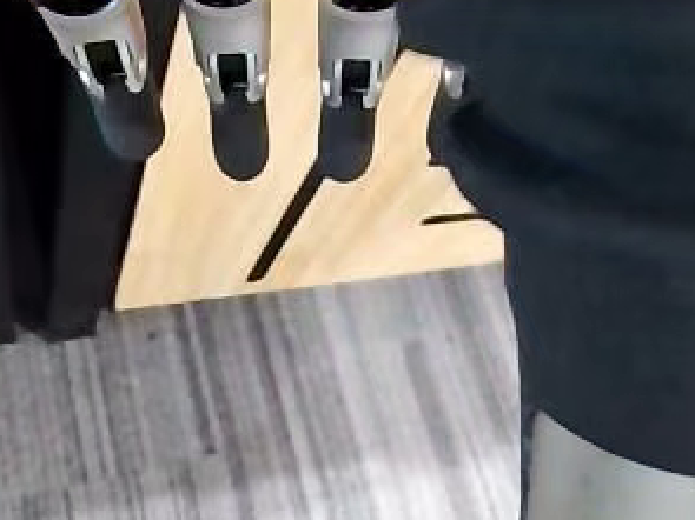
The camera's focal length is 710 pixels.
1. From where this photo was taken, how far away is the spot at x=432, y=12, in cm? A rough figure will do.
7cm
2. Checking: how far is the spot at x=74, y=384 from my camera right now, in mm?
661mm
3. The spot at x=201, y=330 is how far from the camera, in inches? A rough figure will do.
28in
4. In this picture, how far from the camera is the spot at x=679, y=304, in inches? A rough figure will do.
3in
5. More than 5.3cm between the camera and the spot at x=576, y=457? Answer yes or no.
Yes
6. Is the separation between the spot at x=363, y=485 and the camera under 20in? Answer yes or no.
No
